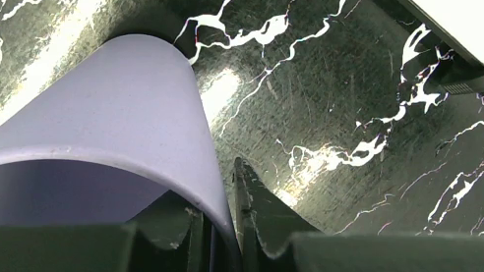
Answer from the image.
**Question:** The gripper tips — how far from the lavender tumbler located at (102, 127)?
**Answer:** around 6.6 centimetres

